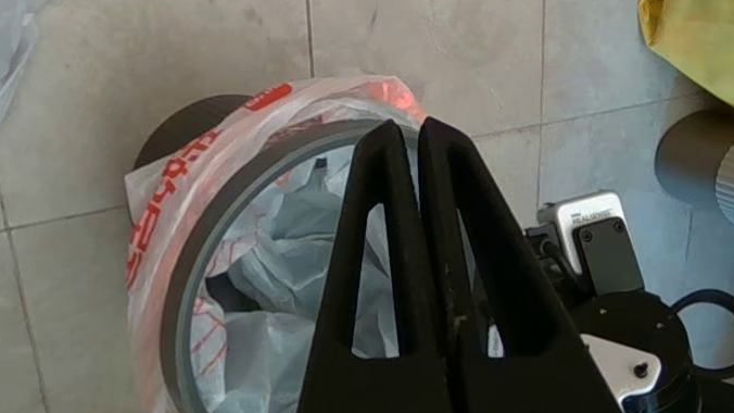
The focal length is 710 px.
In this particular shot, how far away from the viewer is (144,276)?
0.411 m

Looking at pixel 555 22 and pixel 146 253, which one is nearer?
pixel 146 253

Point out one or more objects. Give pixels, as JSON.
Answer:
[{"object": "overhang", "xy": [164, 198]}]

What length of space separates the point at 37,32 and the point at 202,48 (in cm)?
14.9

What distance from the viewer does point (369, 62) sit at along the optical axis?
2.449 ft

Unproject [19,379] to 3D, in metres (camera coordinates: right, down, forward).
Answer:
(-0.335, 0.166, 0.670)

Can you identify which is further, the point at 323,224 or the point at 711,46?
the point at 711,46

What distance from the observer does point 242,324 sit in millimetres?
510

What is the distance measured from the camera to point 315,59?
71.6 centimetres

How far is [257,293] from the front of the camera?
22.70 inches

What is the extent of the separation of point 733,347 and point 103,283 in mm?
1081

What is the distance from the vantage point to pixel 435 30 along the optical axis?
0.764 m

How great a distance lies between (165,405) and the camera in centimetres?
43.2

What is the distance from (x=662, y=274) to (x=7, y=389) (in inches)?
35.93

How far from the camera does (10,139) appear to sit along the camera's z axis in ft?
1.985

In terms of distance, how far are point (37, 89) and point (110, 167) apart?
0.313 feet

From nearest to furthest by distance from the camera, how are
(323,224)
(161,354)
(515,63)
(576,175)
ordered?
(161,354)
(323,224)
(515,63)
(576,175)

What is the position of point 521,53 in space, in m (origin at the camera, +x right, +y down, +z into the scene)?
(0.181, -0.180, 0.823)
